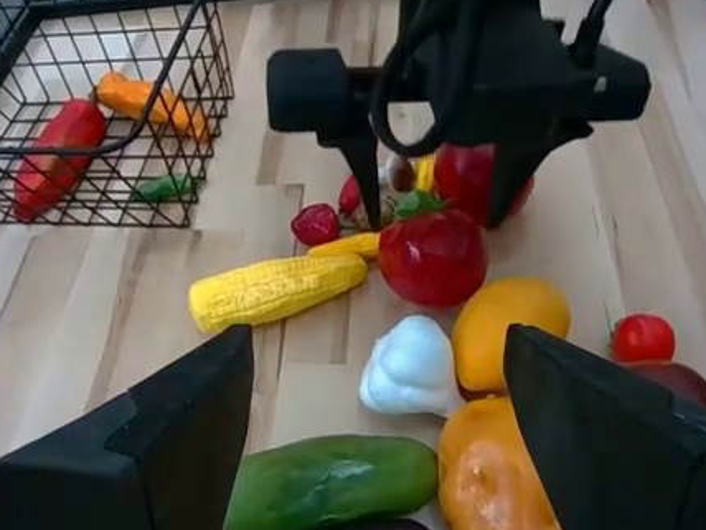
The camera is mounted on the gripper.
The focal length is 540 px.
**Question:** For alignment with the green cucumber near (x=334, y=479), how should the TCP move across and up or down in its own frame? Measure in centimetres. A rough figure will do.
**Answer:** Left by 1 cm and down by 15 cm

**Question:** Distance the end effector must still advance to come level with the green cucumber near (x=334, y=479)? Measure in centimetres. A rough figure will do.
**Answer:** 12 cm

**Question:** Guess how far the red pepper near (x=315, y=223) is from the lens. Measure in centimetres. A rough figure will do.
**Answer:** 39 cm

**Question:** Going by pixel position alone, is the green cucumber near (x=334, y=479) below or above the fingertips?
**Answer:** Below

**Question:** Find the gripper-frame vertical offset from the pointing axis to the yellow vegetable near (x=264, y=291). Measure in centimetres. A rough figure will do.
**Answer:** Down by 9 cm

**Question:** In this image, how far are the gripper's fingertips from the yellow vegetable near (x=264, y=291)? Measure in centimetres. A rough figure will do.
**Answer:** 24 cm

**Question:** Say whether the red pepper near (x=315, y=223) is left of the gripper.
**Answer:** Yes

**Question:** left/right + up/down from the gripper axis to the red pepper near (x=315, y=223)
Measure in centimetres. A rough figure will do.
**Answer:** Left by 2 cm and down by 6 cm

